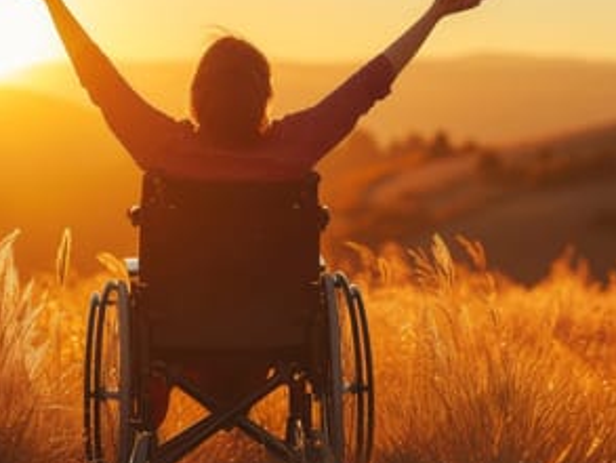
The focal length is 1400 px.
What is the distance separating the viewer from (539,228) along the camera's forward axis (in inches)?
1532

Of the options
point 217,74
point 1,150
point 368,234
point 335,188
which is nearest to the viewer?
point 217,74

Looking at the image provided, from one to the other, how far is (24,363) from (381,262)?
1640 millimetres

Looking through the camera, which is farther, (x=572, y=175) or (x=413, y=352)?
(x=572, y=175)

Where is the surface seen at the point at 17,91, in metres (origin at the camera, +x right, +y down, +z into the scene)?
(-8.22, -3.97, 39.24)

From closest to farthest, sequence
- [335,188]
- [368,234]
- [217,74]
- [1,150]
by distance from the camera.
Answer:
[217,74], [1,150], [368,234], [335,188]

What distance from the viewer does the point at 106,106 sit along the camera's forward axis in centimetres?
524

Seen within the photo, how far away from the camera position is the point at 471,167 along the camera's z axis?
5312cm

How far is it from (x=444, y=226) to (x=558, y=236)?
526cm

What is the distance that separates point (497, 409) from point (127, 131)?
169cm

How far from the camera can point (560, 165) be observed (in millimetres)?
47514

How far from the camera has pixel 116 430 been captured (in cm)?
543

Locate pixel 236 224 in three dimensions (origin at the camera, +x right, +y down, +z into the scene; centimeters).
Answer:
(-26, -3, 516)

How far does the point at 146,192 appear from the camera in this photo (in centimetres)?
515

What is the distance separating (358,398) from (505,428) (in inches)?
27.5

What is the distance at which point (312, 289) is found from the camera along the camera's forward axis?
5266 mm

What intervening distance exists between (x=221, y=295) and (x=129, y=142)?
0.68 meters

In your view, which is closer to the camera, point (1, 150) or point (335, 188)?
point (1, 150)

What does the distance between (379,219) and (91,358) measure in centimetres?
3873

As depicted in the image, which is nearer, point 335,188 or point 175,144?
point 175,144

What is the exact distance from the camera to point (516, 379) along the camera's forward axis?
16.9 feet

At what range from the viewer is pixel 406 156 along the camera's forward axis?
62.8 metres

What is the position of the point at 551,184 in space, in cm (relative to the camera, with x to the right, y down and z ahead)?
(787, -154, 4631)
